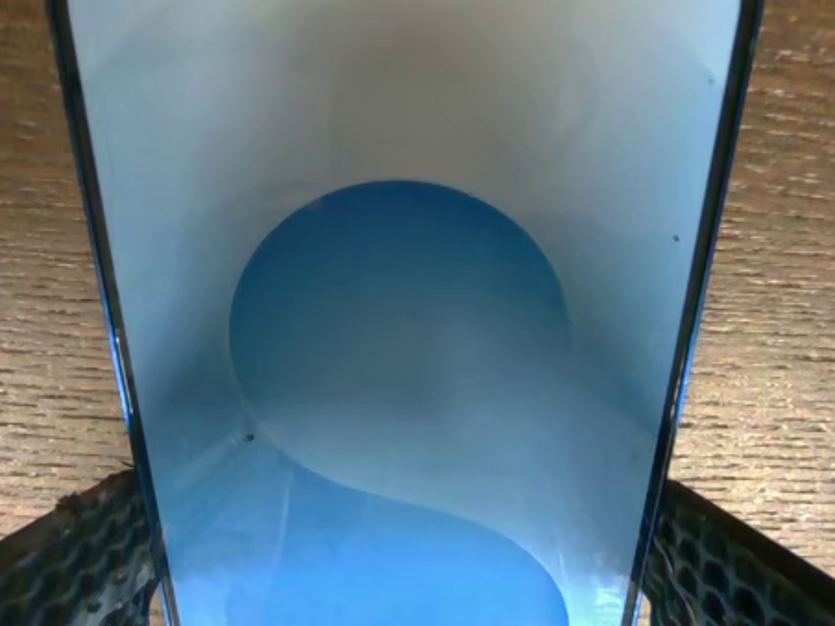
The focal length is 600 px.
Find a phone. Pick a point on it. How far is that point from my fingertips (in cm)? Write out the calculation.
Where the fingertips would meet: at (404, 507), depth ≈ 9.5 cm
Phone: at (403, 146), depth ≈ 6.8 cm
Forward = object depth - fingertip depth = 6.8 - 9.5 = -2.7 cm
Right of the fingertips ≈ 0.0 cm
Down from the fingertips ≈ -5.1 cm
Total distance = sqrt(forward^2 + right^2 + down^2) = sqrt((-2.7)^2 + 0.0^2 + (-5.1)^2) = 5.8 cm
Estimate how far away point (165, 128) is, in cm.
6.9
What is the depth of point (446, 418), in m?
0.081
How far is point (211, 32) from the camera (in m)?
0.065
